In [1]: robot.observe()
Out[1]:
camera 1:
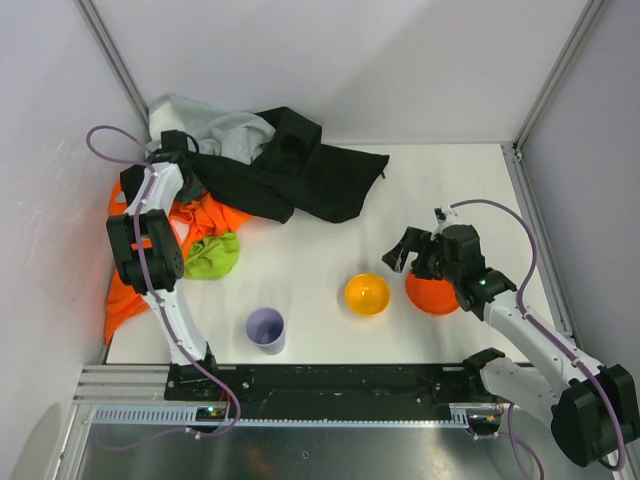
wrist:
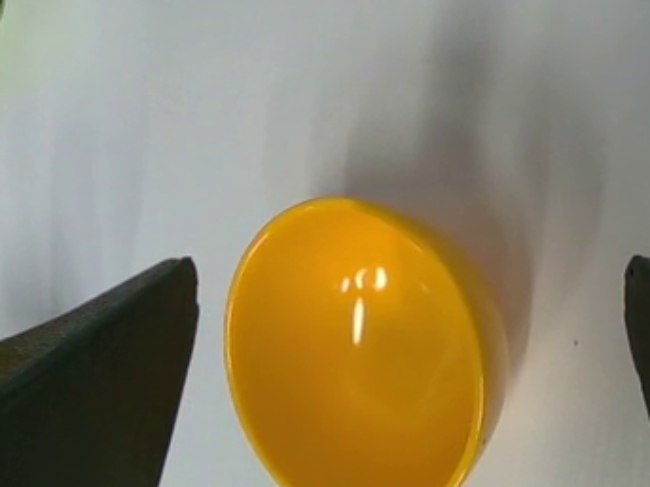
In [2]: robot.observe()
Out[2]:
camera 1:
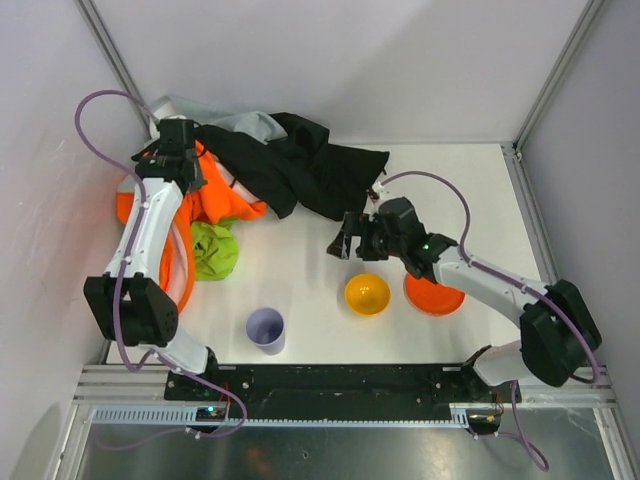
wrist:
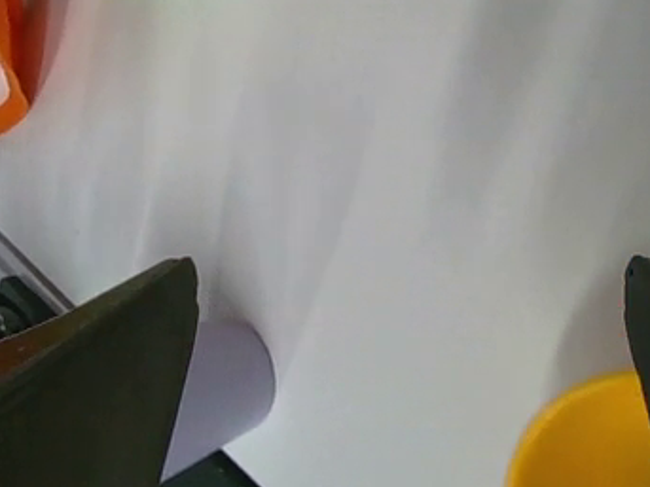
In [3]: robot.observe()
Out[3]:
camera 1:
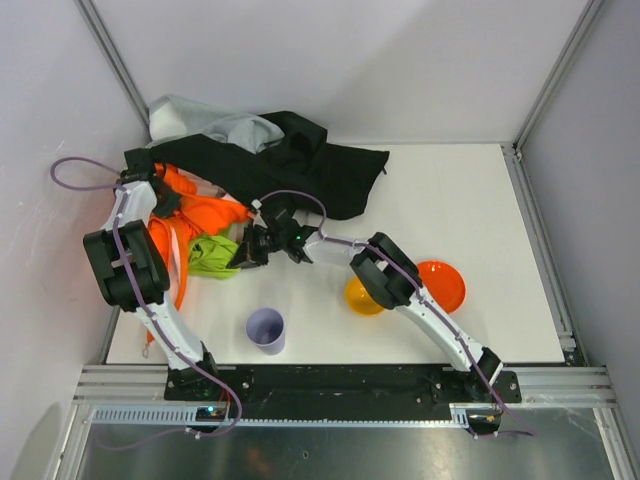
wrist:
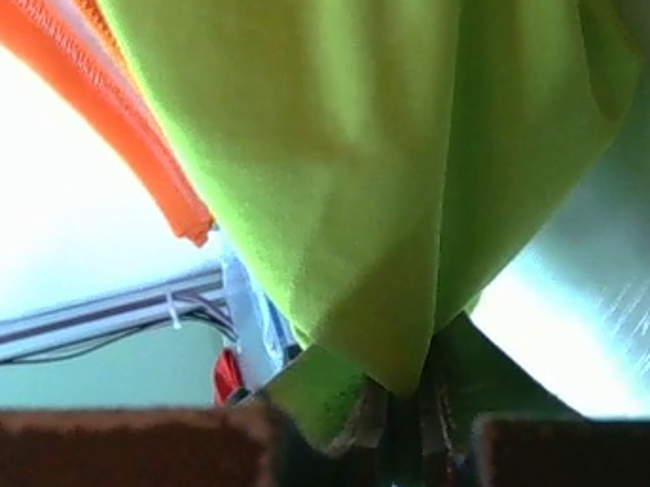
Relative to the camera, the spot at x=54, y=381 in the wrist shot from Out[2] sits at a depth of 0.097 metres.
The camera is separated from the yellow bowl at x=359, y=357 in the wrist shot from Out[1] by 0.294 metres.
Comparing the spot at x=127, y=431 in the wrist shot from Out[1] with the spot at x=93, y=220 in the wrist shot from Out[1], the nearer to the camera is the spot at x=127, y=431 in the wrist shot from Out[1].
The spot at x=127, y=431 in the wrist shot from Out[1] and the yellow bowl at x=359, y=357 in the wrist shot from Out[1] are 0.180 metres apart.
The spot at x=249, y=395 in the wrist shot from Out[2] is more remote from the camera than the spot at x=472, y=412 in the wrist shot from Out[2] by 0.072 metres.
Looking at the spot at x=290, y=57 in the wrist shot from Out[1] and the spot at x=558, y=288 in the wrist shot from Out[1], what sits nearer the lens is the spot at x=558, y=288 in the wrist shot from Out[1].
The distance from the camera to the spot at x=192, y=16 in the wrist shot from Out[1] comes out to 0.373 metres.
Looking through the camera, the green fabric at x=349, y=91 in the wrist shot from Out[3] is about 0.097 metres away.
